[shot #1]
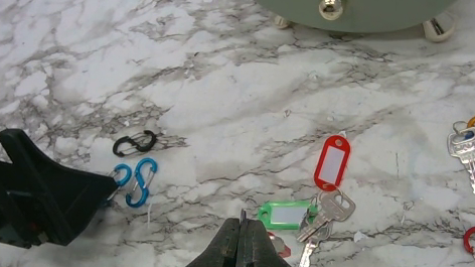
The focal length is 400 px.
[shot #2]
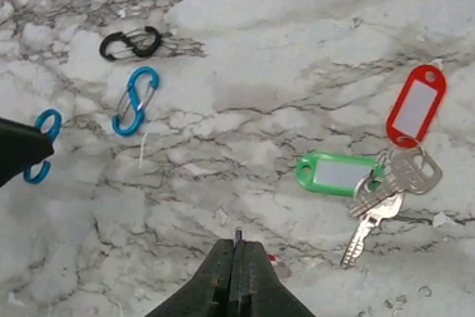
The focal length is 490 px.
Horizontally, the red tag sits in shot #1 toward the right.
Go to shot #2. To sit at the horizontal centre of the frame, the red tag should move left.
